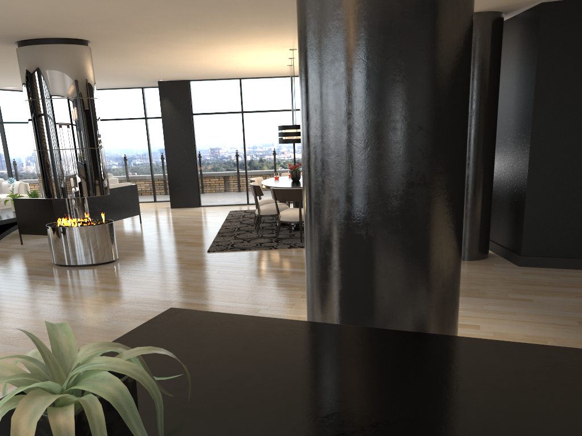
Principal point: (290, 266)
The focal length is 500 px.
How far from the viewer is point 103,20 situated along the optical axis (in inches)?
198

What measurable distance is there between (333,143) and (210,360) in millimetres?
1325

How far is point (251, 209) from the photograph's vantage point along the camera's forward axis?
1060 centimetres

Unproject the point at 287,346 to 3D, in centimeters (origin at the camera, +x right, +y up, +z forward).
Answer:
(-1, -20, 126)

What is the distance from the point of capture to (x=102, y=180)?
636 centimetres

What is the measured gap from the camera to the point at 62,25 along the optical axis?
5.16m

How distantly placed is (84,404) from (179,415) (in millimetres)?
300

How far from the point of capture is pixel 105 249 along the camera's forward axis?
21.4 feet

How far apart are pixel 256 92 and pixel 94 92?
17.3ft

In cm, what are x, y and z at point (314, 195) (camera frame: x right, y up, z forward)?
(11, 33, 233)

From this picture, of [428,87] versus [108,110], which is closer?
[428,87]

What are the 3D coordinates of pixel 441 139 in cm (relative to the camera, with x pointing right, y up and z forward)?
(68, 57, 228)

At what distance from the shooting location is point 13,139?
37.6ft

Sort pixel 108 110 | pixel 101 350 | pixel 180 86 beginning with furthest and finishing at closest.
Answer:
pixel 108 110
pixel 180 86
pixel 101 350

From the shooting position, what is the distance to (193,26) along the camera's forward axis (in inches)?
216

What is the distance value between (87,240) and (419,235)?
17.0 ft

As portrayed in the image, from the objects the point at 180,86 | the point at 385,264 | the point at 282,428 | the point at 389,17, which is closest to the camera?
the point at 282,428

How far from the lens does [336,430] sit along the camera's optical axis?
90 cm

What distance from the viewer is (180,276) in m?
5.88

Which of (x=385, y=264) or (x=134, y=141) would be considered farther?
(x=134, y=141)

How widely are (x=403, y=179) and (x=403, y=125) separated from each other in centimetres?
23

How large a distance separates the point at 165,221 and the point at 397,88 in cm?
814

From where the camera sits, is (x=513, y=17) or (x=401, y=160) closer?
(x=401, y=160)
